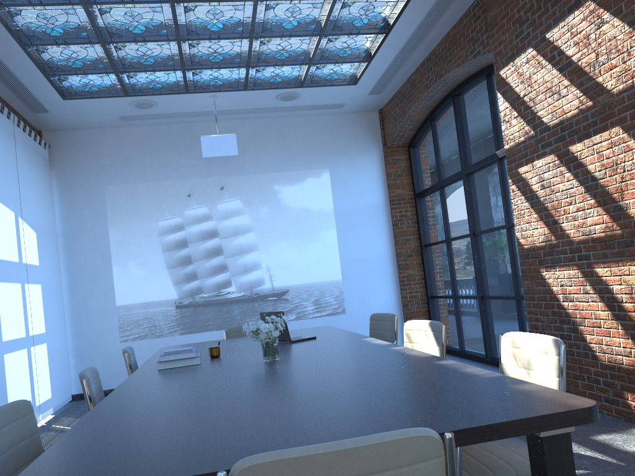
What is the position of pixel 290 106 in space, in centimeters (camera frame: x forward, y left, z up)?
(832, 41, 233)

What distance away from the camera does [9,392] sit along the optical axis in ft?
18.8

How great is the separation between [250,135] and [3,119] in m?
3.47

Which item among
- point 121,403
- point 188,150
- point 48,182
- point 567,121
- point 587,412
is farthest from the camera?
point 188,150

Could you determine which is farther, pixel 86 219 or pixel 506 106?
pixel 86 219

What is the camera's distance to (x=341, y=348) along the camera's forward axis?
3921mm

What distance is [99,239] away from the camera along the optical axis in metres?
8.19

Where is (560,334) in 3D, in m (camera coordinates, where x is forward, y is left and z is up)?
(4.79, -2.12, -0.65)

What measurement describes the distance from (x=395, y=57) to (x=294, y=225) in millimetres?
3007

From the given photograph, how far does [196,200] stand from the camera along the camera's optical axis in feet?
27.8

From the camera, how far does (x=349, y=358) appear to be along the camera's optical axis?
11.0ft

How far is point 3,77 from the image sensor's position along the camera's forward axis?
6172mm

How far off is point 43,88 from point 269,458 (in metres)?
6.77

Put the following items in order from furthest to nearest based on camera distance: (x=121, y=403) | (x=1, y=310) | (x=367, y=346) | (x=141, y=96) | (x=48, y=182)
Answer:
(x=48, y=182) → (x=141, y=96) → (x=1, y=310) → (x=367, y=346) → (x=121, y=403)

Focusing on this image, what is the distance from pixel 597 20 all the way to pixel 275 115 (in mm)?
5466

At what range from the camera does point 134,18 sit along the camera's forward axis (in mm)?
5280

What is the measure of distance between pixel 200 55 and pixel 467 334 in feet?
16.6

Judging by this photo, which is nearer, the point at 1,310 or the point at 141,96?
the point at 1,310

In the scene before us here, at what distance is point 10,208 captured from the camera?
249 inches

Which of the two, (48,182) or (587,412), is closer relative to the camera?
(587,412)

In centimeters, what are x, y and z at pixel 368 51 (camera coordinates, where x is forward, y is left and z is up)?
(666, -62, 253)

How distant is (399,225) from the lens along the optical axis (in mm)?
8906

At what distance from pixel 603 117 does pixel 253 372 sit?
3085 millimetres
